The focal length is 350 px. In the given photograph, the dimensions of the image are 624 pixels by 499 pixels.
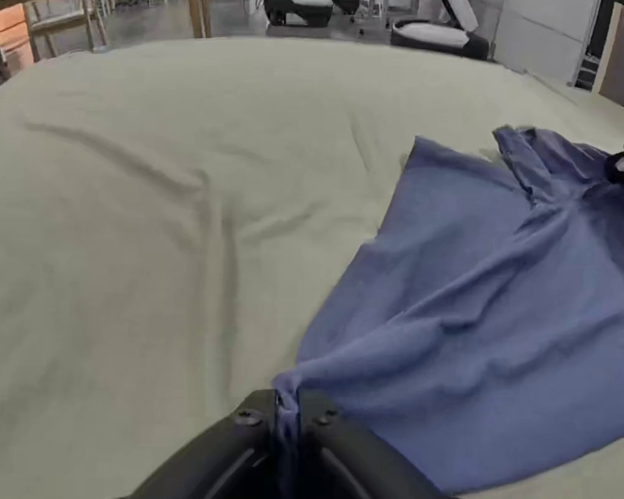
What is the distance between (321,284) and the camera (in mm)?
257

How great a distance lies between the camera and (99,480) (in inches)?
5.65

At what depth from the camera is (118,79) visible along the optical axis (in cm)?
59.4

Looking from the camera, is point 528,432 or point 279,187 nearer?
point 528,432

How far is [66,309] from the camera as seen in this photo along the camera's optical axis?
217 millimetres

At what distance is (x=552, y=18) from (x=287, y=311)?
3287 millimetres

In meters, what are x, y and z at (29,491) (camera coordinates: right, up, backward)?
(-0.157, -0.142, -0.126)

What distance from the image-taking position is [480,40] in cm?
208.8

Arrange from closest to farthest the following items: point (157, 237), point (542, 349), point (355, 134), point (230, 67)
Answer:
1. point (542, 349)
2. point (157, 237)
3. point (355, 134)
4. point (230, 67)

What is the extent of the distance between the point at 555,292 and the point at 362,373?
179 millimetres

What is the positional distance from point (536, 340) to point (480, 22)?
378.4 cm

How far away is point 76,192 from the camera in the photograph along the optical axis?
31.5 cm

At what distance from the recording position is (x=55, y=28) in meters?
1.87

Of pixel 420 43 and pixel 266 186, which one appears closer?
pixel 266 186

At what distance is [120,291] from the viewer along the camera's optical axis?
234 millimetres

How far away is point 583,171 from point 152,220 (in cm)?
52.0

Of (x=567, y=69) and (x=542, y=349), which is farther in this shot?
(x=567, y=69)

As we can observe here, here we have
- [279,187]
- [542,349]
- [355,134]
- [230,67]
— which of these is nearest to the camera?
[542,349]

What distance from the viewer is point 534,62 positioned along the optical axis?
2.39 metres

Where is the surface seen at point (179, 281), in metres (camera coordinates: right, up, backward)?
(-0.096, -0.024, -0.247)

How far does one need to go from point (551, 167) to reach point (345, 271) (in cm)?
35.2

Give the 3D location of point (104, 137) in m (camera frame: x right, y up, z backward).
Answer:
(-0.278, 0.151, -0.405)

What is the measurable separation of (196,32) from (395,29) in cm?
150.4
